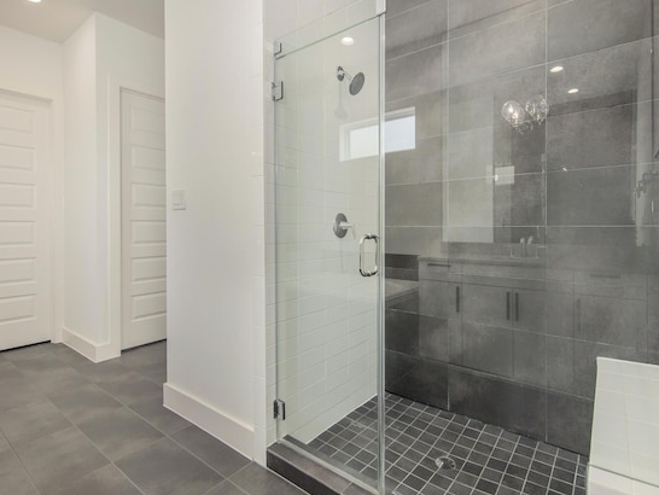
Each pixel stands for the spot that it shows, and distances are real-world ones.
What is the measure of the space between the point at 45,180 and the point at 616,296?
182 inches

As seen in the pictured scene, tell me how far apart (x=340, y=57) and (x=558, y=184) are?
134 cm

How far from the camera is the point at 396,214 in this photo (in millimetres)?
2521

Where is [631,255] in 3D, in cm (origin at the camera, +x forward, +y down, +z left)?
(166, 4, -147)

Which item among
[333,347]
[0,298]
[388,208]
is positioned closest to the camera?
[333,347]

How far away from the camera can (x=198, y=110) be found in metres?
1.99

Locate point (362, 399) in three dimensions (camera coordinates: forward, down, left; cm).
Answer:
(195, 83, -19)

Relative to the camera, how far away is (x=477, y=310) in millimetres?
2164

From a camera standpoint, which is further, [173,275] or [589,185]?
[173,275]

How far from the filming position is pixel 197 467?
1.69 meters

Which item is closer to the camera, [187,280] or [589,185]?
[589,185]

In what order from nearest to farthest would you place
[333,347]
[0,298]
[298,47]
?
[298,47] < [333,347] < [0,298]

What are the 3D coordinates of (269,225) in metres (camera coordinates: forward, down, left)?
(1.71, -0.11, 0.28)

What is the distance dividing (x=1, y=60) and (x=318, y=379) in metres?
3.87

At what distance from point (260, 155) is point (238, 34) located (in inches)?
25.2

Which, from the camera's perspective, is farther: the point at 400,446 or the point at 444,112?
the point at 444,112

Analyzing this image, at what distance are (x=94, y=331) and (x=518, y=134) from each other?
11.7 ft

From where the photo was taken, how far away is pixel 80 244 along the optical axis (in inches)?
130

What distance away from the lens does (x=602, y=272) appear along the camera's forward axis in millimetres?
1745

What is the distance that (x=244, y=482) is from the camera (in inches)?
62.8

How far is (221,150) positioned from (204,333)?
1013 mm

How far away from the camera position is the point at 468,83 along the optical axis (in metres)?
2.14

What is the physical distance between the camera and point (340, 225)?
1.99 meters
